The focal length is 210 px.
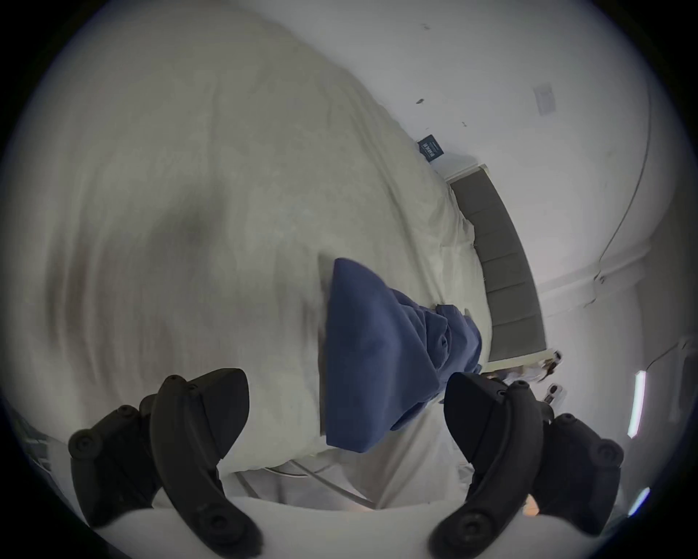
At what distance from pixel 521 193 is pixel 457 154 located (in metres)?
0.78

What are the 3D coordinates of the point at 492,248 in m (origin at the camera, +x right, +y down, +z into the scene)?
(0.736, -0.163, 0.895)

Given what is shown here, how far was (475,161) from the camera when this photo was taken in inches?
42.38

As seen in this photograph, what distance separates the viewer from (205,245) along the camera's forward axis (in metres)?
0.12

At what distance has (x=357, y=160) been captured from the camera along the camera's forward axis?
0.30m

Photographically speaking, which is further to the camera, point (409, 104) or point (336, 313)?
point (409, 104)

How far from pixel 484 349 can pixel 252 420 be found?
871 millimetres

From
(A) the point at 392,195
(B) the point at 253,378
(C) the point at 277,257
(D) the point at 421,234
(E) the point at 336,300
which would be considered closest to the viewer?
(B) the point at 253,378

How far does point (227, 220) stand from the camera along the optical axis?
0.13 metres

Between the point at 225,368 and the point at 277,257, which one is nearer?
the point at 225,368

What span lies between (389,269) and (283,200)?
17.0 centimetres

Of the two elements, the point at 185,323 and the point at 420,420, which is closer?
the point at 185,323

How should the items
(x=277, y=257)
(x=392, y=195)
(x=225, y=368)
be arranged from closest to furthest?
(x=225, y=368)
(x=277, y=257)
(x=392, y=195)

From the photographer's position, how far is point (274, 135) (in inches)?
7.20

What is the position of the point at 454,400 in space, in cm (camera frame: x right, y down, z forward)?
(5.1, 5.8, 8.0)

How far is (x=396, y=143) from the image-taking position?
555mm

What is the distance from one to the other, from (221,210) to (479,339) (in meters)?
0.48

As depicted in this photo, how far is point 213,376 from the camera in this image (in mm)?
68

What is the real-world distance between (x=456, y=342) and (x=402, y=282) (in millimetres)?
152

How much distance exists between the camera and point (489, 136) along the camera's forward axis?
2.900 ft

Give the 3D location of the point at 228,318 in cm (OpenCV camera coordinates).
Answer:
(-7.8, 2.5, 11.7)

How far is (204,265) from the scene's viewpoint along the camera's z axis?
11.1cm

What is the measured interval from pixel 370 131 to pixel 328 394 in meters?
0.52
